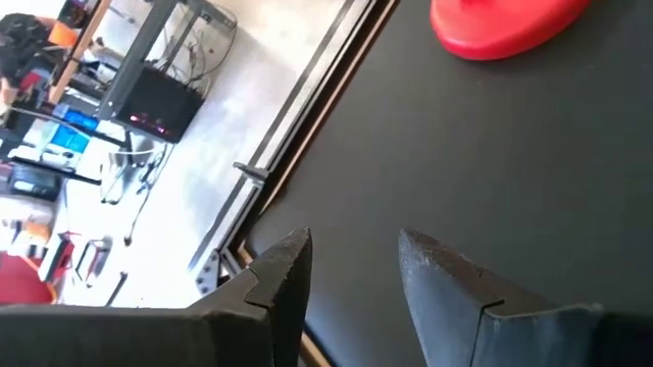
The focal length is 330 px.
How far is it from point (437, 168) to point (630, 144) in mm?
142

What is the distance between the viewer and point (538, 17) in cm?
28.0

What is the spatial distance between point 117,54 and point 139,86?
0.414m

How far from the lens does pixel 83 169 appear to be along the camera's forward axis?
358.5 centimetres

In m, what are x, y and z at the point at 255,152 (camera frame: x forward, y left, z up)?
(2.066, 0.456, 0.212)

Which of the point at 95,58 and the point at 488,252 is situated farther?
the point at 95,58

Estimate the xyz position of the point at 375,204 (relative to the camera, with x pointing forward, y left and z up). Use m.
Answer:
(0.354, -0.050, -0.019)

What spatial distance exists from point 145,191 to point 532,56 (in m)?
3.265

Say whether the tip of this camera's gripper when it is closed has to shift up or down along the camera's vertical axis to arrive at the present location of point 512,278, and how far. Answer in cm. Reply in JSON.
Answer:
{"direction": "down", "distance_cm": 5.3}

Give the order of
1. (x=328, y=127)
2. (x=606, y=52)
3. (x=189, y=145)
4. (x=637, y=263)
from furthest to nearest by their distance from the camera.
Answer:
(x=189, y=145) → (x=328, y=127) → (x=606, y=52) → (x=637, y=263)

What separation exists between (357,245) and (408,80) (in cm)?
19.6

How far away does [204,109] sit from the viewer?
2.727m

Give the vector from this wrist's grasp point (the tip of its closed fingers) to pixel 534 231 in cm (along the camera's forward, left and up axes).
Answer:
(14.5, -14.9, -1.6)

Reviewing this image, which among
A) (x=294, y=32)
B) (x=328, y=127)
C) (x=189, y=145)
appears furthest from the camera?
(x=189, y=145)

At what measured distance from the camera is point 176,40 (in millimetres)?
2926

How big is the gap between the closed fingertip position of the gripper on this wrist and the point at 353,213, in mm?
260

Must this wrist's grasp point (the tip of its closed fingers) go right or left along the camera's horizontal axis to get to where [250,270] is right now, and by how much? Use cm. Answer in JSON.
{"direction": "left", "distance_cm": 2.7}

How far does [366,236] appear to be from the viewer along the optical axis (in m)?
0.348

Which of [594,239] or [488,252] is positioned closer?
[594,239]

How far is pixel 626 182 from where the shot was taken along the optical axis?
229mm

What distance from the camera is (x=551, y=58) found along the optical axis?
0.939ft

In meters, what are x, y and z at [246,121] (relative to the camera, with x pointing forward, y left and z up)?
(2.256, 0.562, 0.440)

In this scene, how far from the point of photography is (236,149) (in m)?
2.224

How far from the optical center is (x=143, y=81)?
2.518 m

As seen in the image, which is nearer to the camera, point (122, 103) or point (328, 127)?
point (328, 127)

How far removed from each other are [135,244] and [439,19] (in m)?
3.086
